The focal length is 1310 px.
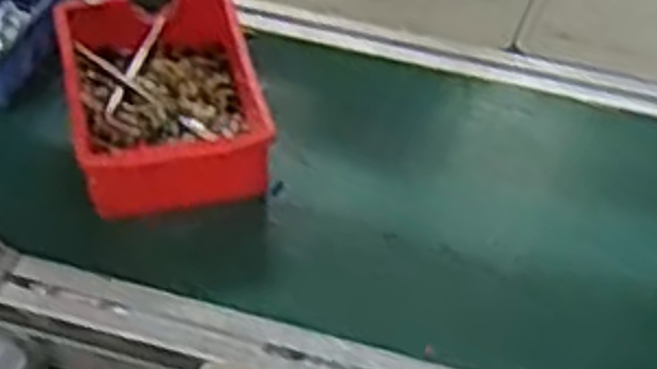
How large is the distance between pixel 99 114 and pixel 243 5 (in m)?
0.170

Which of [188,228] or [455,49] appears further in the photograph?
[455,49]

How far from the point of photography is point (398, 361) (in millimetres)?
826

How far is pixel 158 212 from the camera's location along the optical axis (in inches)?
36.37

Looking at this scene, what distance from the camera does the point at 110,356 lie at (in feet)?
2.934

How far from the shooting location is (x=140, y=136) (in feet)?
3.107

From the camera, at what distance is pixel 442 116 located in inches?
39.84

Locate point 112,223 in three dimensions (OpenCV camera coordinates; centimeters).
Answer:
(-15.0, 2.8, 92.5)

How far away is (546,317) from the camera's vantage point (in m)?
0.869

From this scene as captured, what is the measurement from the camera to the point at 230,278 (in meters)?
0.897

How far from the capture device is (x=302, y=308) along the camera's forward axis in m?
0.871

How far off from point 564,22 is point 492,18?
0.061 metres

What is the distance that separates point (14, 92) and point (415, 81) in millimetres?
307

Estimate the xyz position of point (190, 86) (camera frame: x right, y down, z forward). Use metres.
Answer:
(-0.102, -0.073, 0.985)

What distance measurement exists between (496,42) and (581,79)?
0.080m

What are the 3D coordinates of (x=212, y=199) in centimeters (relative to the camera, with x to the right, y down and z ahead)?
(-7.9, 1.1, 90.8)

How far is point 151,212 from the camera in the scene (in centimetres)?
92.0

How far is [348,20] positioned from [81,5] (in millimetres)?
221

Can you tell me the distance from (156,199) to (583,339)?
11.95 inches

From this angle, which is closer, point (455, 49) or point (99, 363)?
point (99, 363)
